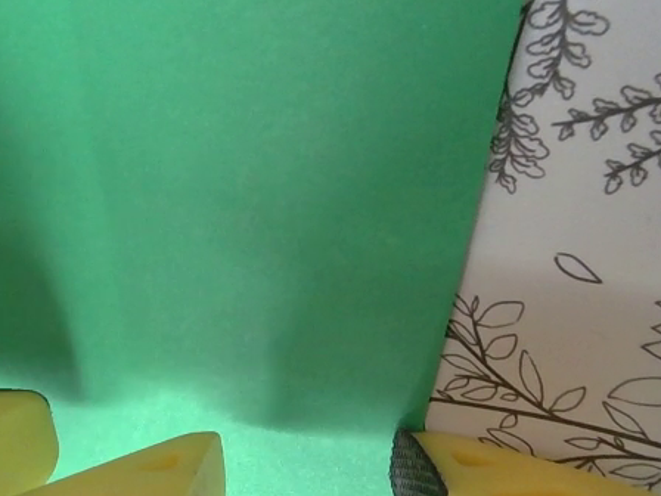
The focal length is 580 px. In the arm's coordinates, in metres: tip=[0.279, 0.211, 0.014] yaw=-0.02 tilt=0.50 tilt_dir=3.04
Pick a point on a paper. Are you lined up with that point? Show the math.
Paper: pixel (219, 133)
Going straight down, the gripper lands at: (326, 444)
Error right in the picture ≈ -0.015 m
Error up in the picture ≈ 0.051 m
Picture right, in the arm's axes = (cos(yaw), sin(yaw)) = (cos(-0.02), sin(-0.02)) = (1.000, -0.020)
Picture up, in the arm's axes = (-sin(yaw), cos(yaw)) = (0.020, 1.000)
Move = error right * picture right + error up * picture up = -0.015 * (1.000, -0.020) + 0.051 * (0.020, 1.000) = (-0.014, 0.051) m
Goal = tip + move = (0.279, 0.211) + (-0.014, 0.051) = (0.265, 0.262) m
Distance to move = sqrt((-0.014)^2 + 0.051^2) = 0.053 m
Lined up (within 0.02 m)? 0.053 >= 0.02, so no
